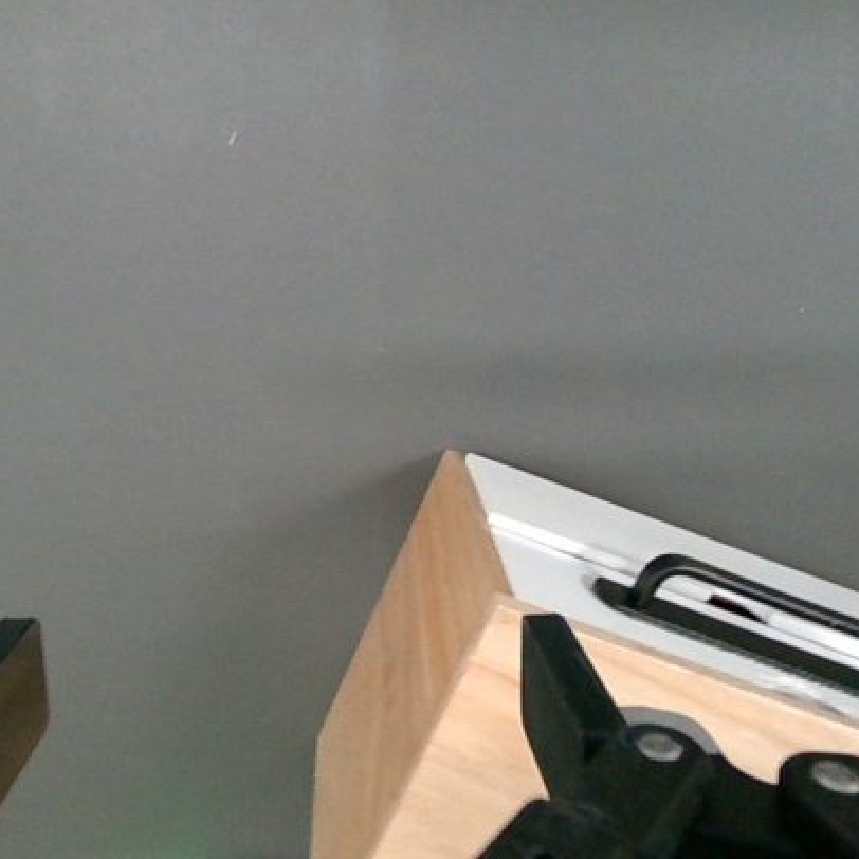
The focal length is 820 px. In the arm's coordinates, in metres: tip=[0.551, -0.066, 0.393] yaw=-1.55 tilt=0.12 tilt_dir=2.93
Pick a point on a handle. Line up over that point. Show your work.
Handle: at (637, 599)
Where the gripper would land: (337, 331)
Gap right in the image ≈ 0.156 m
Gap up in the image ≈ -0.116 m
Image right, in the arm's axes = (cos(yaw), sin(yaw)) = (cos(-1.55), sin(-1.55)) = (0.021, -1.000)
Image up, in the arm's axes = (-sin(yaw), cos(yaw)) = (1.000, 0.021)
Move = gap right × image right + gap up × image up = 0.156 × (0.021, -1.000) + (-0.116) × (1.000, 0.021) = (-0.113, -0.158) m
Goal = tip + move = (0.551, -0.066) + (-0.113, -0.158) = (0.438, -0.224) m
Distance to move = √((-0.113)² + (-0.158)²) = 0.194 m
Lined up before moving (within 0.02 m)? 0.194 ≥ 0.02, so no
